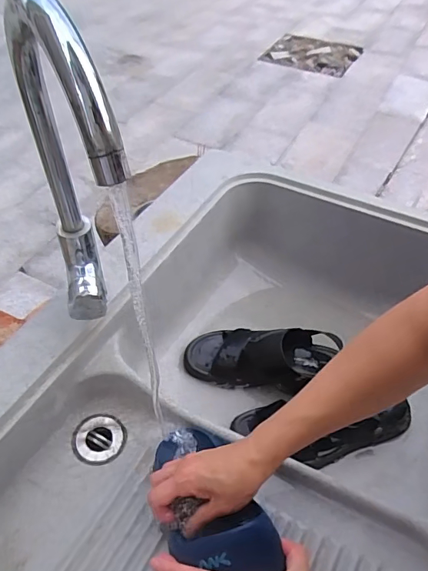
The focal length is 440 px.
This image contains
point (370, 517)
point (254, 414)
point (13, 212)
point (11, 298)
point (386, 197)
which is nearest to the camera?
point (370, 517)

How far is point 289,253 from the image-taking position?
0.806 m

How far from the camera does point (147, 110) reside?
230.2cm

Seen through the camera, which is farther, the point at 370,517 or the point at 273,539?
the point at 370,517

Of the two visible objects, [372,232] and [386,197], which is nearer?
[372,232]

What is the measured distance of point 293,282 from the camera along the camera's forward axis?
0.810 m

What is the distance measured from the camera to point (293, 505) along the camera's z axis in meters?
0.449

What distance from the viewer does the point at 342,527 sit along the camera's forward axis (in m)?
0.431

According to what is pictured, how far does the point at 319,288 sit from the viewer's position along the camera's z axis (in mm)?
802

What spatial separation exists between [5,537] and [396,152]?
2.278m

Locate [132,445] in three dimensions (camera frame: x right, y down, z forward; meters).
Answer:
(-0.098, 0.191, 0.510)

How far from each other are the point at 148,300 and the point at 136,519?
0.287 meters

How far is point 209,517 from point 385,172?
2.017 meters

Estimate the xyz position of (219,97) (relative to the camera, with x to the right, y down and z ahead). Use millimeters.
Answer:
(22, -1014, 2486)

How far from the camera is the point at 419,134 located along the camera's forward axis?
2.371m

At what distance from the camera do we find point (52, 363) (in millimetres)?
485

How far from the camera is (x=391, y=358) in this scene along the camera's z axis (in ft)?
1.230

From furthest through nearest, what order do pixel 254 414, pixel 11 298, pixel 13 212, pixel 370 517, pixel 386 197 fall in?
pixel 386 197, pixel 13 212, pixel 11 298, pixel 254 414, pixel 370 517

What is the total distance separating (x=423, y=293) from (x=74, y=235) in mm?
343

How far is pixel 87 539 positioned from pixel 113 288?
0.294m

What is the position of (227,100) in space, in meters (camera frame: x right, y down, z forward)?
(0.066, -0.976, 2.435)

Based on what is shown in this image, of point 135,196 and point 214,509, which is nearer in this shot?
point 214,509

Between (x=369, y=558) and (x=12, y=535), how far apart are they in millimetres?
357
